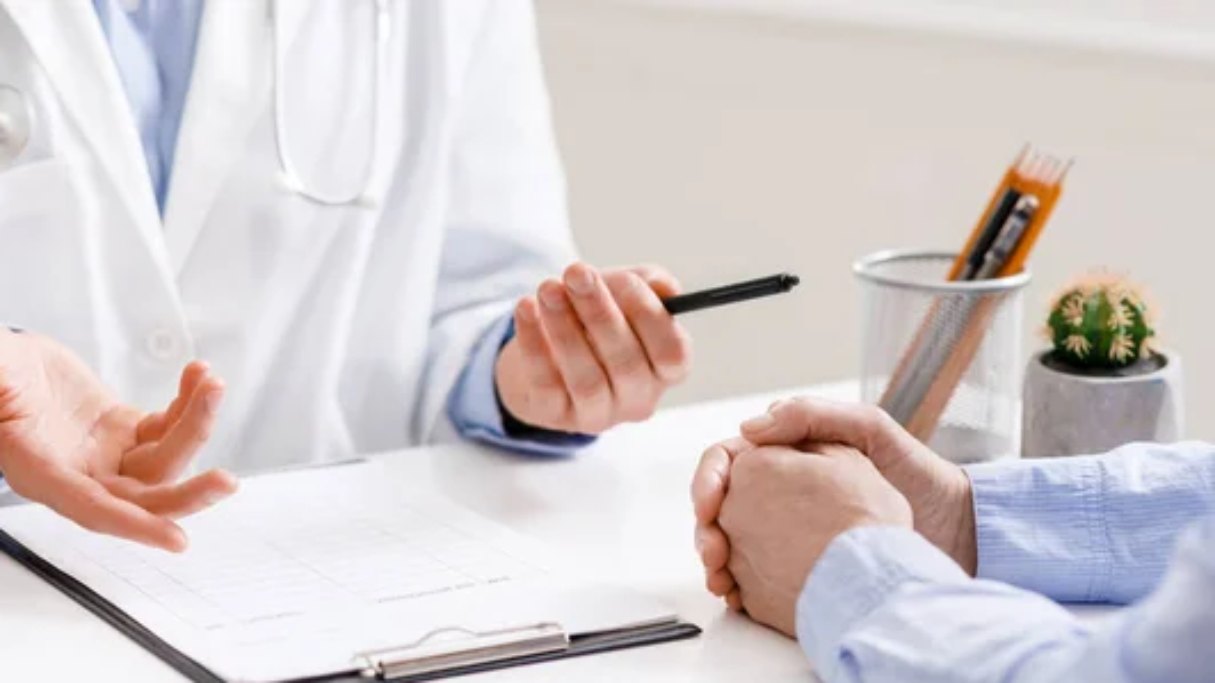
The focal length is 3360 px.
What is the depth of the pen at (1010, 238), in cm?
201.6
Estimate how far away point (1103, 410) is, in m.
1.966
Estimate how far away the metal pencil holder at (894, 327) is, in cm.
201.8
